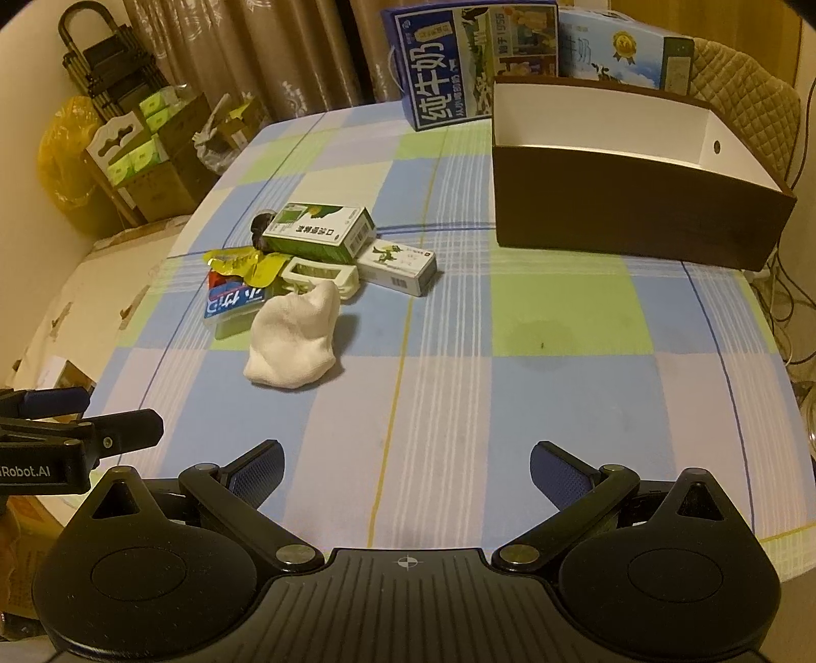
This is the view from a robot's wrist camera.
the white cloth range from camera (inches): 12.5
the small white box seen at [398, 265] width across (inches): 1.8
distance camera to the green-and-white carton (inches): 14.3
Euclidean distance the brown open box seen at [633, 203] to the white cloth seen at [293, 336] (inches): 13.3
